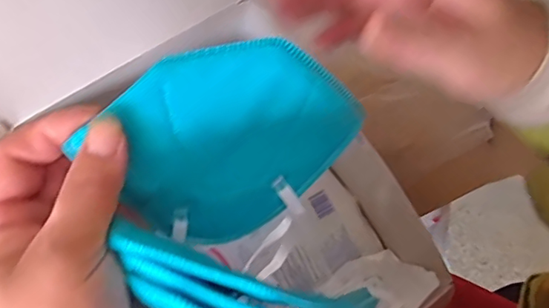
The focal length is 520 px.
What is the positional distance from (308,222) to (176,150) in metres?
0.278

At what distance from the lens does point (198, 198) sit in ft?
0.857

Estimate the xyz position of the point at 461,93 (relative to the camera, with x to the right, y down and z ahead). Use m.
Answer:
(0.090, -0.029, 0.252)

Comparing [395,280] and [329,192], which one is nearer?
[395,280]

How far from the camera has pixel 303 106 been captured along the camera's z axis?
0.260 metres

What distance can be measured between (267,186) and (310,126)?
0.125ft

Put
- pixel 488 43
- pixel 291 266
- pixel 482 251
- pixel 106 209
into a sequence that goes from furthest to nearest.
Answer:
pixel 482 251 → pixel 291 266 → pixel 488 43 → pixel 106 209

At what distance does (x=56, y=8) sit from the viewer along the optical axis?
1.001ft

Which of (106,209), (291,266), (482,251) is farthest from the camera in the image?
(482,251)

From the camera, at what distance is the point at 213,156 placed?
0.828ft

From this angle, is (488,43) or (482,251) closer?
(488,43)

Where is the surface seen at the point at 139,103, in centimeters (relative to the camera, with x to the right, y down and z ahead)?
(-5.8, -2.2, 22.4)

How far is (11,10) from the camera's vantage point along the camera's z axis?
0.292m

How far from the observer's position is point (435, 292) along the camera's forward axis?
38.3 centimetres

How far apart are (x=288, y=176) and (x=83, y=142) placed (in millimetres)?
106

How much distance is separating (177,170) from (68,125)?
0.173ft

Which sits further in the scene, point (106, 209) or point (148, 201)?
point (148, 201)

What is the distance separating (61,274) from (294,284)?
0.328 m

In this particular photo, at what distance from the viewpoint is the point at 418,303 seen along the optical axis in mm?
390

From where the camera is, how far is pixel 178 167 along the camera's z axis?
0.248 m

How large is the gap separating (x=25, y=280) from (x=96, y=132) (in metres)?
0.063

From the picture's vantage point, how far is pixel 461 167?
53.8cm

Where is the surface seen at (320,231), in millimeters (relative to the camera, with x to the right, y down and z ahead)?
(44, 74, 501)
